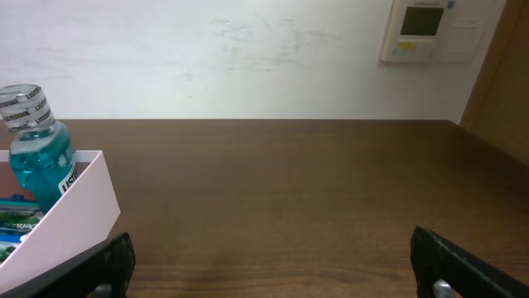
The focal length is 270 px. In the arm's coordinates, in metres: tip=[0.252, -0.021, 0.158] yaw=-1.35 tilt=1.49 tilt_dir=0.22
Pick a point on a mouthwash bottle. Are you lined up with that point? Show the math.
Mouthwash bottle: at (41, 152)
Spot straight below the gripper: below the image
Gap right in the image ≈ -0.187 m
Gap up in the image ≈ 0.128 m
Image right, in the arm's axes = (cos(yaw), sin(yaw)) = (cos(-1.35), sin(-1.35)) = (0.219, -0.976)
Image up, in the arm's axes = (-sin(yaw), cos(yaw)) = (0.976, 0.219)
Move = gap right * image right + gap up * image up = -0.187 * (0.219, -0.976) + 0.128 * (0.976, 0.219) = (0.084, 0.211) m
Goal = tip + move = (0.252, -0.021) + (0.084, 0.211) = (0.336, 0.190) m
Length of the move = sqrt(0.084^2 + 0.211^2) = 0.227 m
Lined up (within 0.02 m)? 0.227 >= 0.02, so no
